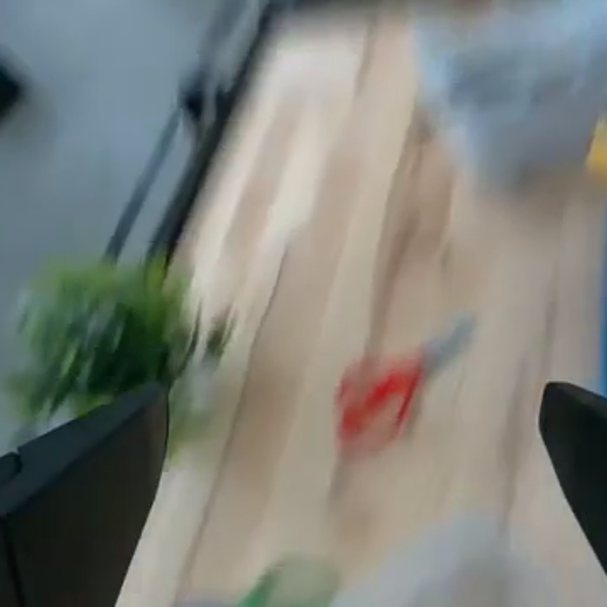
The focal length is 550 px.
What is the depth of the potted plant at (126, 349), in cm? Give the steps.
Physical span ~ 13.2 cm
Edges: (21, 333), (216, 363)
Span in the image = sqrt((216 - 21)**2 + (363 - 333)**2) = 197 px
Depth = focal length * physical span / span in the image = 550 * 13.2 / 197 = 36.9 cm
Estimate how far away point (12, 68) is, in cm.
289.7
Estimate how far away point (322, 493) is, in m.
0.39
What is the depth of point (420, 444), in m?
0.38
